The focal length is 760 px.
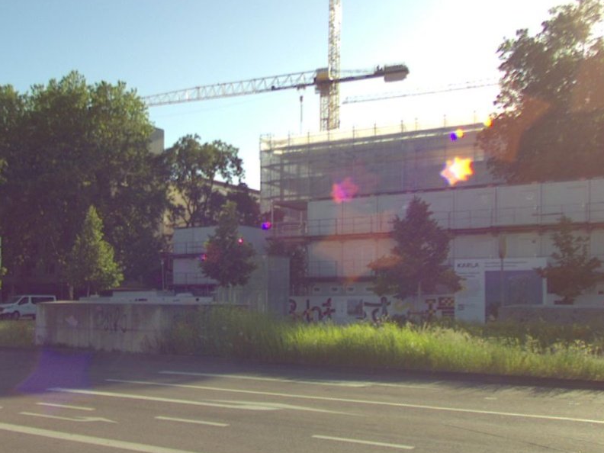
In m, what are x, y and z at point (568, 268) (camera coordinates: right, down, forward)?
(13.91, 2.35, 45.64)

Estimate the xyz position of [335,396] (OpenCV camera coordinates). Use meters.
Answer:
(0.43, 2.27, 10.70)

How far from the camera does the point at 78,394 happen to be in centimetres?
1040

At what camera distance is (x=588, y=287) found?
44.7 meters

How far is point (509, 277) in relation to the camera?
48.0 m

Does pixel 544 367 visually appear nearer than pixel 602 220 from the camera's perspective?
Yes

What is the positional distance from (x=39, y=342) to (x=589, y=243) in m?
38.0

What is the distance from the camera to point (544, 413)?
9.54 meters

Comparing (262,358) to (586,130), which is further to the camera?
(586,130)

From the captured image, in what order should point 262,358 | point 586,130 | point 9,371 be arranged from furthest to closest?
point 586,130, point 262,358, point 9,371

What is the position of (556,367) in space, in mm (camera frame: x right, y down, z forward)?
(3700, 2098, 12521)

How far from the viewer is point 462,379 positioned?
12749 millimetres

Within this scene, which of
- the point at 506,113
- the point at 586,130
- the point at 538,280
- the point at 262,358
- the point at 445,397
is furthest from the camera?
the point at 506,113

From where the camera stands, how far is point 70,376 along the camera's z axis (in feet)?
42.2

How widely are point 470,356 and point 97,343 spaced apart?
7977 mm

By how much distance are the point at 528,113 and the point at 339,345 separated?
4759 centimetres

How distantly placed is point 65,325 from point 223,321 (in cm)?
404

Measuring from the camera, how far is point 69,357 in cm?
1657

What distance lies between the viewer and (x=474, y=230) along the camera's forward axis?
50.9 meters

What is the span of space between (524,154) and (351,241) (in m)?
17.7

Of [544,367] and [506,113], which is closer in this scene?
[544,367]

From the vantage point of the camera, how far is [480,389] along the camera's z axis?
1170cm

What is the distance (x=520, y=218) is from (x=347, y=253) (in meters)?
10.9
